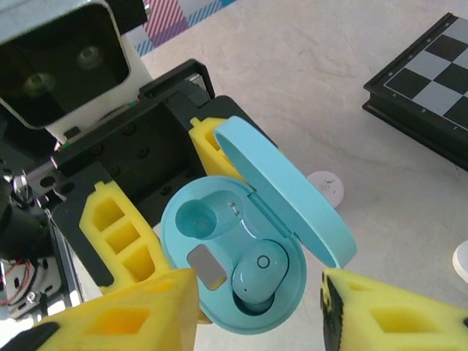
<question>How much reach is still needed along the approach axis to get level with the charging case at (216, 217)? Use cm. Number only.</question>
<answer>3.6</answer>
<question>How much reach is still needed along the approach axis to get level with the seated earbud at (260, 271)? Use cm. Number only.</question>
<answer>1.6</answer>
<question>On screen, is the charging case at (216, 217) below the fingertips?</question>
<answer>no</answer>
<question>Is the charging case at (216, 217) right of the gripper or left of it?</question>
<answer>left</answer>
